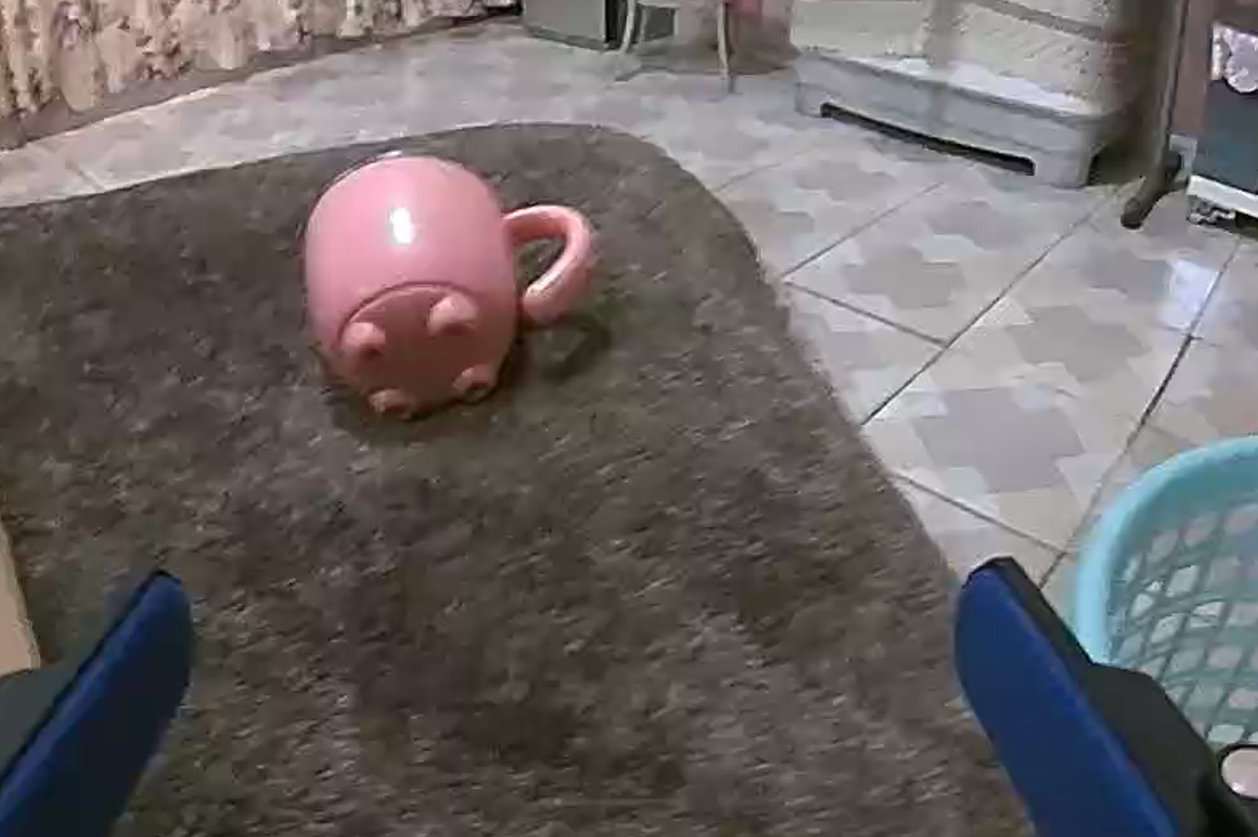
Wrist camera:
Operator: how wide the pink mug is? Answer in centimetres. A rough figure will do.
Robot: About 8 centimetres, judging by the image.
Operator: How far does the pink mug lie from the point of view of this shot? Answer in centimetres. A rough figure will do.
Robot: 31 centimetres, roughly.
